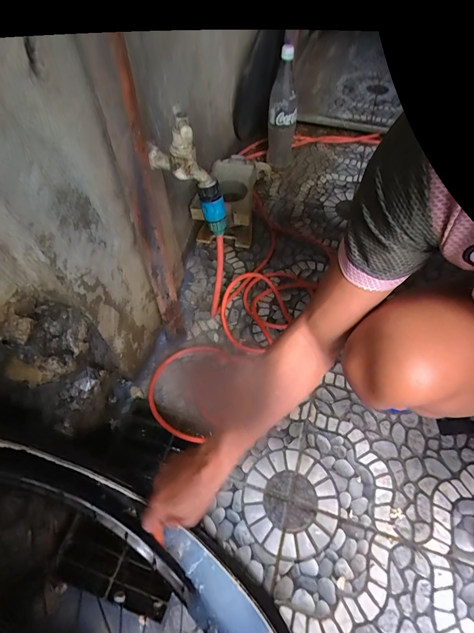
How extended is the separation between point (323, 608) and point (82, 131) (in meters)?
0.73

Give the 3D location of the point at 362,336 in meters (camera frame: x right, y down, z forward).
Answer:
(0.137, 0.022, 0.356)

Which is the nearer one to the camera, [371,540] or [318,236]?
[371,540]

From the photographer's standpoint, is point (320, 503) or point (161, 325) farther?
point (161, 325)

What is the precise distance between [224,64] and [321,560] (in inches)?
43.84

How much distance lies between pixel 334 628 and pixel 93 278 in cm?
62.5

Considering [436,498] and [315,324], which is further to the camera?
[436,498]

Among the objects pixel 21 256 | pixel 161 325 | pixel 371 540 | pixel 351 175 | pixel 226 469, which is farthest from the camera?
pixel 351 175

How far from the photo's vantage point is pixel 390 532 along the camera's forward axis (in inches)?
21.35

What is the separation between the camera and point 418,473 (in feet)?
1.93

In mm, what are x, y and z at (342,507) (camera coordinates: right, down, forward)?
(182, 329, 566)

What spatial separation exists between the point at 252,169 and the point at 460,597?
3.272 ft

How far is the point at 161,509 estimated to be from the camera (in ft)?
1.47

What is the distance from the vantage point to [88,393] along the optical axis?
515 millimetres

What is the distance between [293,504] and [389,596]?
0.592 feet

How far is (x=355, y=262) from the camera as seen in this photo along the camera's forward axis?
0.34 metres

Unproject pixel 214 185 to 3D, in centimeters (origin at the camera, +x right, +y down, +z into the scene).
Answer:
(-3.0, -17.8, 44.5)

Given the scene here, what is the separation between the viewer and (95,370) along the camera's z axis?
0.52m

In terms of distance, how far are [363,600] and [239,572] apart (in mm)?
192

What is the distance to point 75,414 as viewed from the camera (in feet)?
1.68

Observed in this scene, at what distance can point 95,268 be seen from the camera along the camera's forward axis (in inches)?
18.89

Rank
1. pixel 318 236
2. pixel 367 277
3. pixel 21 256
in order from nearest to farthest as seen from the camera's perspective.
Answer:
pixel 367 277, pixel 21 256, pixel 318 236

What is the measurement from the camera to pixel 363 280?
0.34 metres
